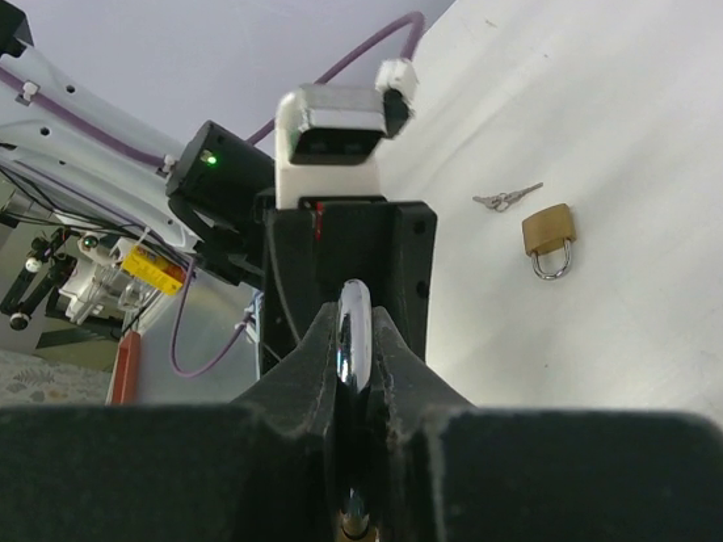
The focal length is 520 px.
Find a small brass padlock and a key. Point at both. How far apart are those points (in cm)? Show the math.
Small brass padlock: pixel (547, 231), depth ~ 38.2 cm
Key: pixel (504, 200), depth ~ 44.9 cm
Difference across the image ~ 3.3 cm
Depth difference = 44.9 - 38.2 = 6.7 cm
Distance = sqrt(difference across the image**2 + depth difference**2) = sqrt(3.3**2 + 6.7**2) = 7.5 cm
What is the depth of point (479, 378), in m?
0.380
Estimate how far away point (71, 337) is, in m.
2.544
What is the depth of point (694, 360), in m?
0.281
